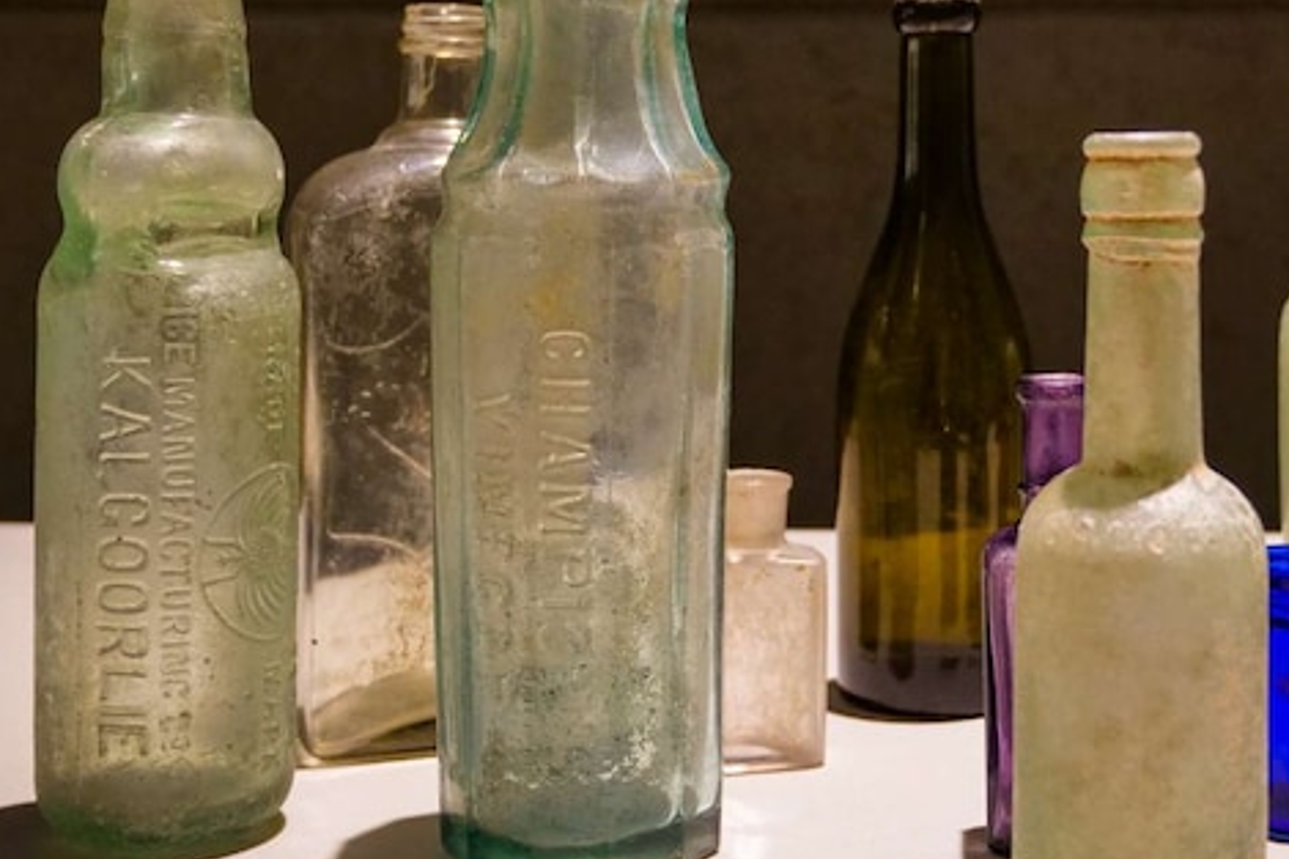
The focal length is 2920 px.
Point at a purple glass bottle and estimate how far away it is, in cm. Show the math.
Pixel: (1002, 577)
Opposite edges: (985, 841), (1051, 374)
Size in the image = sqrt((1051 - 985)**2 + (841 - 374)**2) = 472 px
Real size ~ 11.2 cm
Depth = focal length * real size / size in the image = 2920 * 11.2 / 472 = 69.3 cm
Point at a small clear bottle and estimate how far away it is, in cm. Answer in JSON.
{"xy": [165, 434], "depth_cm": 67.5}
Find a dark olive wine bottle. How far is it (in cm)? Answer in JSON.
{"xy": [925, 396], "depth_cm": 86.4}
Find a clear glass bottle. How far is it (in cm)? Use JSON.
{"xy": [588, 289], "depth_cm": 66.3}
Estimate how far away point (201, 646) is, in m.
0.677
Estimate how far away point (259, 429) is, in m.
0.685
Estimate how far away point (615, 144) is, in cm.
67.0
